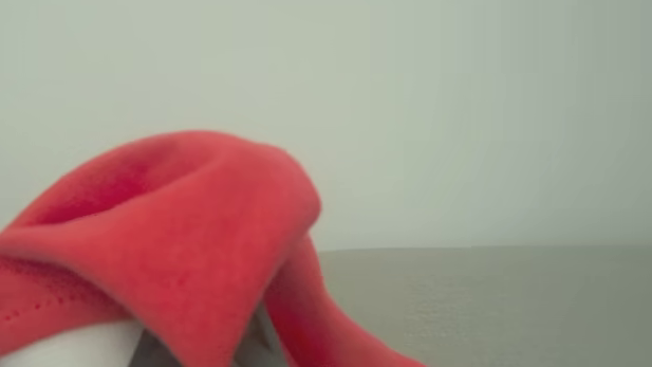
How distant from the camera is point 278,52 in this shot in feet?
2.248

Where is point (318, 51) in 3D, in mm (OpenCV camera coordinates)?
(-14, -169, 693)

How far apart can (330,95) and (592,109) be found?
0.335m

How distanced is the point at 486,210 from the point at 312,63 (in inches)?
13.05

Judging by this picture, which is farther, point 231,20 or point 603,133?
point 603,133

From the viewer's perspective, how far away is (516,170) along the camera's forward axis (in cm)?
79.3

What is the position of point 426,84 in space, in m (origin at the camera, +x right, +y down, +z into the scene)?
(0.122, -0.127, 0.728)

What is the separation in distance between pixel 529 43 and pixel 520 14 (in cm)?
4.0

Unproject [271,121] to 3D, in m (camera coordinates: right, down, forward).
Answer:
(-0.077, -0.086, 0.718)

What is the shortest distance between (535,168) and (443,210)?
12.9 cm

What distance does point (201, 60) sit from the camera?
2.210 ft

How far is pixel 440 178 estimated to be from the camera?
0.784 meters

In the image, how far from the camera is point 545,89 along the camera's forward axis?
75.0cm

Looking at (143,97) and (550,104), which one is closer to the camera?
(143,97)

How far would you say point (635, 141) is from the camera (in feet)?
2.609

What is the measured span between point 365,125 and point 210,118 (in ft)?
0.682

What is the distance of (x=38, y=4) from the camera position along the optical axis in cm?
61.3

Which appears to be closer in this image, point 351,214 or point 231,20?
point 231,20

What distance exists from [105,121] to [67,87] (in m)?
0.067

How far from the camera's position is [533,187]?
2.647 ft

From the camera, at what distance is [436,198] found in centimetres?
79.6
